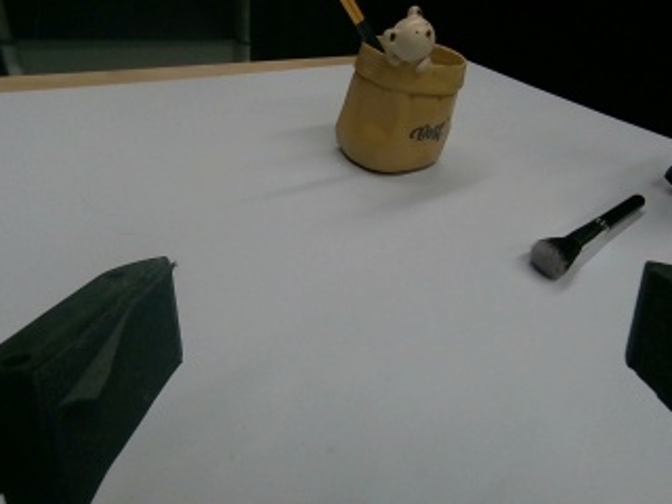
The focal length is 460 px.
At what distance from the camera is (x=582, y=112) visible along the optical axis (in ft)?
1.75

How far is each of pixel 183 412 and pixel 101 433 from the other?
0.327 feet

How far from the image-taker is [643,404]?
18.9 cm

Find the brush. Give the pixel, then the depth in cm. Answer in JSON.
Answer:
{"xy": [586, 234], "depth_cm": 27.2}

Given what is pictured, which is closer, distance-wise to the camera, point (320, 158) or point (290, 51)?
point (320, 158)

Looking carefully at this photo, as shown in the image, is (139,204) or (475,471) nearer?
(475,471)

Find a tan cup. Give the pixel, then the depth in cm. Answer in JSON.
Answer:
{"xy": [400, 108], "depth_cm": 29.6}

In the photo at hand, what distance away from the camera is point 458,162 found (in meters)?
0.36

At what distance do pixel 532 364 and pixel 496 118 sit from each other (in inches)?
13.39

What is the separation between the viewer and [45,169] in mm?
272

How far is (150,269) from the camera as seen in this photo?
8.3cm

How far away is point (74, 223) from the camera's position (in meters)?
0.23

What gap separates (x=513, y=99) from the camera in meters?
0.54

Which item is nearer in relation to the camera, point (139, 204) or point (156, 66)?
point (139, 204)

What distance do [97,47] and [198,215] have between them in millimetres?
1546

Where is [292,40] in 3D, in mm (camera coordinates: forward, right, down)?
(1872, -174, -864)

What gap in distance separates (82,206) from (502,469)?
0.23 m

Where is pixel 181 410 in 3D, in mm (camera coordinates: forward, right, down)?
(160, -53, 55)

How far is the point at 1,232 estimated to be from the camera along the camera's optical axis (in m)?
0.22
